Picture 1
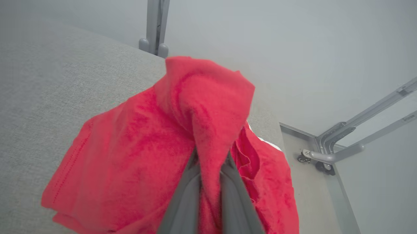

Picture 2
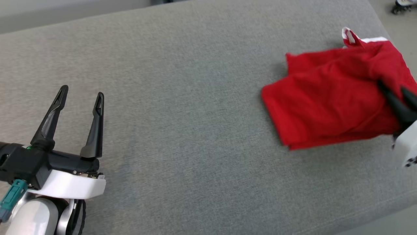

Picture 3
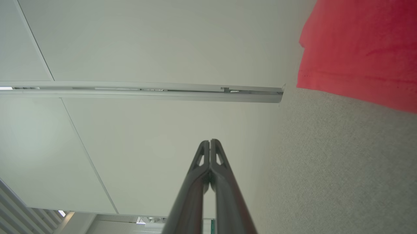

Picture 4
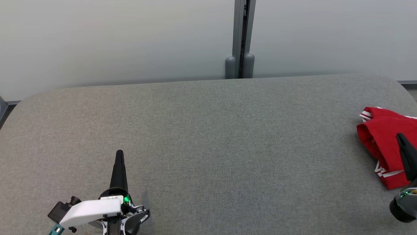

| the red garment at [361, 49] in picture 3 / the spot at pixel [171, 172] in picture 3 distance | 98.6 cm. |
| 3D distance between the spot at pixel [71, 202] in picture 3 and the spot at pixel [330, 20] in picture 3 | 171.1 cm. |
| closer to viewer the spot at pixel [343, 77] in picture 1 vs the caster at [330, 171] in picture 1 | The spot at pixel [343, 77] in picture 1. |
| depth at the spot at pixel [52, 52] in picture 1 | 27.3 cm. |
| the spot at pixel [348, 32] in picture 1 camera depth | 52.1 cm. |
